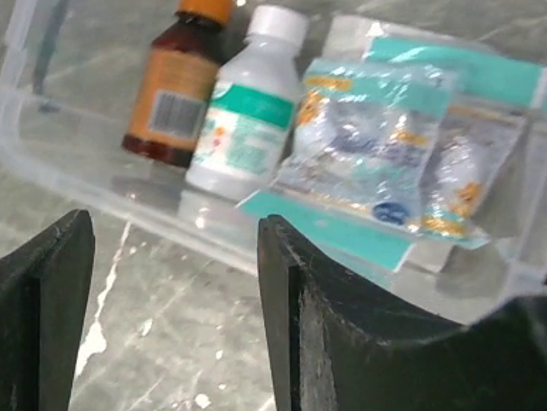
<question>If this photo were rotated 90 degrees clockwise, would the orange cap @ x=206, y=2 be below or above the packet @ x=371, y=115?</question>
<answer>Above</answer>
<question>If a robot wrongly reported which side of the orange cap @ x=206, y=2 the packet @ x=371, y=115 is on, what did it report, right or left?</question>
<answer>Left</answer>
